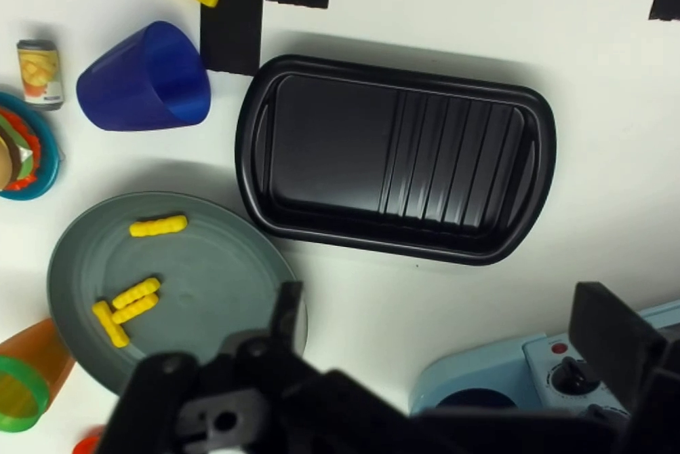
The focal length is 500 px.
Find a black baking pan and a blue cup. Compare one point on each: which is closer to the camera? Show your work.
Black baking pan: at (396, 159), depth ≈ 42.4 cm
Blue cup: at (143, 89), depth ≈ 36.7 cm
Depths: 36.7 < 42.4
Answer: blue cup
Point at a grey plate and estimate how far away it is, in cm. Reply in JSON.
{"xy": [218, 266], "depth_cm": 48.1}
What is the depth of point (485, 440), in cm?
8.9
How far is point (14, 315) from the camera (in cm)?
53.4
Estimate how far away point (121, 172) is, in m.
0.46
